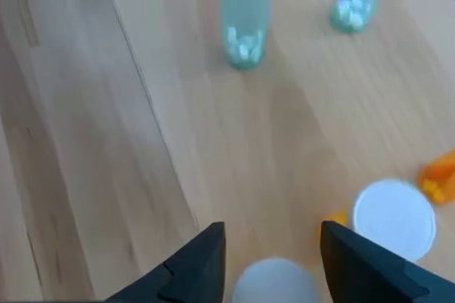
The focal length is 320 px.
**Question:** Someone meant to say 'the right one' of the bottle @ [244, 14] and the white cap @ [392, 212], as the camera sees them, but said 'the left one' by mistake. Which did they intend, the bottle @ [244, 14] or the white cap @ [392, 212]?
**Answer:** the white cap

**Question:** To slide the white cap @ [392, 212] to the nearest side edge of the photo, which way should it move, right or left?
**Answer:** right

